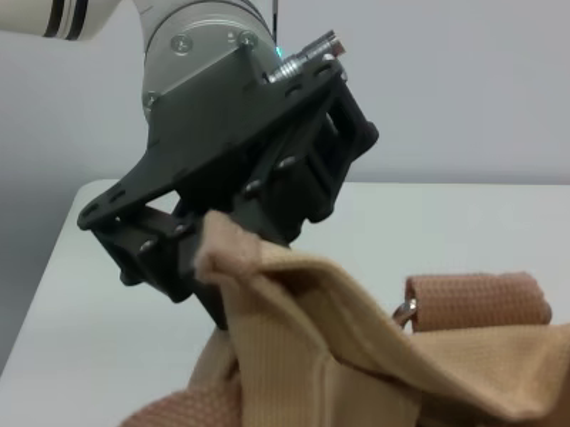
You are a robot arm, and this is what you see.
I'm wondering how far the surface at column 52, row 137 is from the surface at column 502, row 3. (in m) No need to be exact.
0.44 metres
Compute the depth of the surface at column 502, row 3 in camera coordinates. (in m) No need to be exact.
0.79 metres
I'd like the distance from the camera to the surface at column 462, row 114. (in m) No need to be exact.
0.84 metres
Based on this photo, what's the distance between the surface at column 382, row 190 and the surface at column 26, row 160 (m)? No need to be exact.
0.35 metres
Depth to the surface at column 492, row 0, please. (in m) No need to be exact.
0.79 metres
